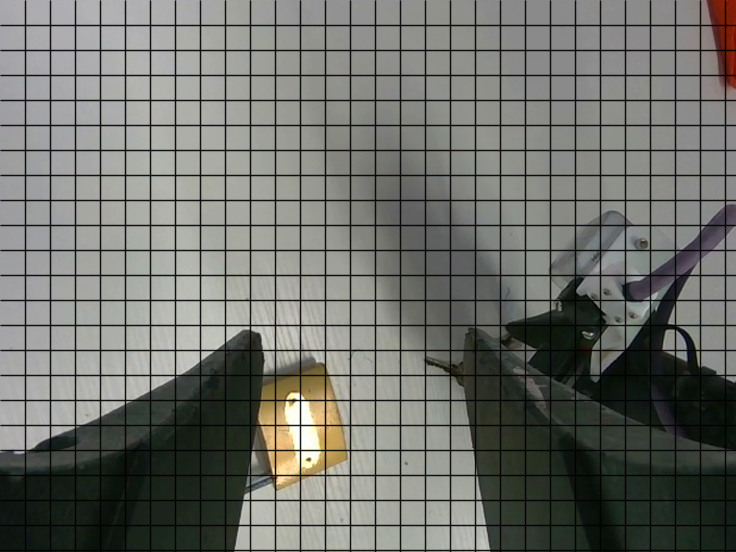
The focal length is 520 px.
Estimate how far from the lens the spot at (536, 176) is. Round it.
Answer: The camera is 0.42 m from the spot at (536, 176).
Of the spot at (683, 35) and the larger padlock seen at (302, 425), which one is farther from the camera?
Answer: My answer is the spot at (683, 35).
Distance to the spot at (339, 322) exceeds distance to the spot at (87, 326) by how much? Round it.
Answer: Something like 0.07 m.
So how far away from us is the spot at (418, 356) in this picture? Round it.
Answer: It's 0.38 m away.
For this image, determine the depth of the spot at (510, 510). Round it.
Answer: Depth: 0.10 m.
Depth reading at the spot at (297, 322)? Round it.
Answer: I'd estimate 0.33 m.
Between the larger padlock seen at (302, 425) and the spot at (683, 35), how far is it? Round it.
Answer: My estimate is 0.51 m.
